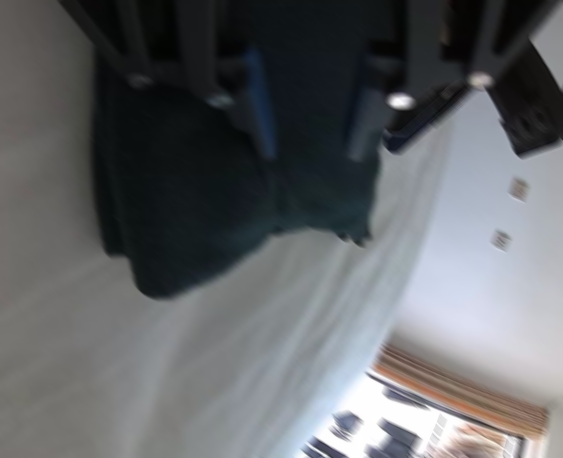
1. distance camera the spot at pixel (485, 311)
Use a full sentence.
The photo places the spot at pixel (485, 311) at a depth of 130 centimetres.
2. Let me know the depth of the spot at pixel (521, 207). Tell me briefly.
The spot at pixel (521, 207) sits 97 centimetres from the camera.
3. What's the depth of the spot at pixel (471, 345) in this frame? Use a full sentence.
The spot at pixel (471, 345) is at a depth of 145 centimetres.
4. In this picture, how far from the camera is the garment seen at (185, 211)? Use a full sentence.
The garment seen at (185, 211) has a depth from the camera of 10 centimetres.
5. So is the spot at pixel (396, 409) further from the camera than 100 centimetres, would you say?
yes
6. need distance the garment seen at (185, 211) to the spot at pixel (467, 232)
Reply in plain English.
Straight-line distance, the garment seen at (185, 211) to the spot at pixel (467, 232): 153 centimetres.
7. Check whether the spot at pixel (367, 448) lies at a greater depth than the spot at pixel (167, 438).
yes
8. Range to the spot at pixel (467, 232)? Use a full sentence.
The spot at pixel (467, 232) has a depth from the camera of 123 centimetres.
